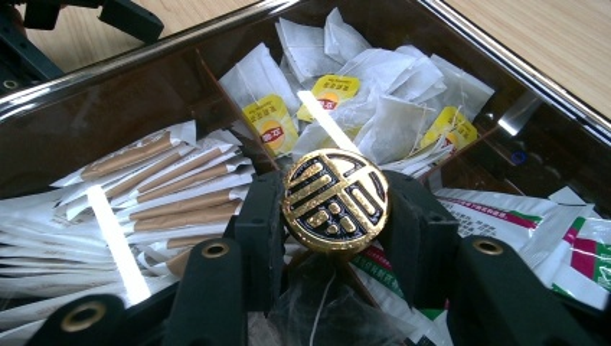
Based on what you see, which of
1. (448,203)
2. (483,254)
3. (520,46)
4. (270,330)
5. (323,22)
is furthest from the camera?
(520,46)

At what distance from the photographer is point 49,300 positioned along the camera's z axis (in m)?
0.112

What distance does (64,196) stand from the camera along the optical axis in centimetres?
14.8

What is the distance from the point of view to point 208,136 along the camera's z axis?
174 millimetres

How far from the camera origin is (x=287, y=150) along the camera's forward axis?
0.543ft

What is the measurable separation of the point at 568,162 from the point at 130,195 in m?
0.211

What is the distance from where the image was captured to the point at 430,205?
7.8 centimetres

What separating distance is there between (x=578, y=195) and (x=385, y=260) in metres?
0.120

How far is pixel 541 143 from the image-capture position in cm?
15.8

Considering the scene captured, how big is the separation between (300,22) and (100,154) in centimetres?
13.7

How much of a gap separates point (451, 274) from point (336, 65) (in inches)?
5.59

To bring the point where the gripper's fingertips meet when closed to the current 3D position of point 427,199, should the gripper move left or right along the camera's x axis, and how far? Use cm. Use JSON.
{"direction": "right", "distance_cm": 2.3}

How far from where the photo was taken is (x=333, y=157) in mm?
96

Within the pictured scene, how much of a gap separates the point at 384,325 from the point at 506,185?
0.432 ft

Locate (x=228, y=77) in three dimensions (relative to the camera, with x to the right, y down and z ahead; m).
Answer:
(-0.045, -0.056, 0.184)

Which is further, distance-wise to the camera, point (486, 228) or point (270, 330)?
point (486, 228)

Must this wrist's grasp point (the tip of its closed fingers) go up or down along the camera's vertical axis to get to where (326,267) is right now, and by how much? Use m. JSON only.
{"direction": "down", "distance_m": 0.029}

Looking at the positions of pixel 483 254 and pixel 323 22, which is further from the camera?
pixel 323 22

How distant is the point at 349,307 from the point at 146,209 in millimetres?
95

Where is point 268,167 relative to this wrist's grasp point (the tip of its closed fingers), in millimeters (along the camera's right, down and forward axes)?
(-25, -9, 29)

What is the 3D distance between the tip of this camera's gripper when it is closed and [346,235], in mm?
30

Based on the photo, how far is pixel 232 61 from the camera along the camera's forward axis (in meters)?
0.182

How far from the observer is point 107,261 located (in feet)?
0.388

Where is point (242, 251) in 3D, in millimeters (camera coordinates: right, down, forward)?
(-14, 18, 72)

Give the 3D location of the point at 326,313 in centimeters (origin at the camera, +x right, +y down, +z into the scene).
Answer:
(0.7, 4.7, 10.5)

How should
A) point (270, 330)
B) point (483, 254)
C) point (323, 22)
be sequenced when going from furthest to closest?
1. point (323, 22)
2. point (270, 330)
3. point (483, 254)

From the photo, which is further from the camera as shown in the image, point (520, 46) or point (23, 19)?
point (520, 46)
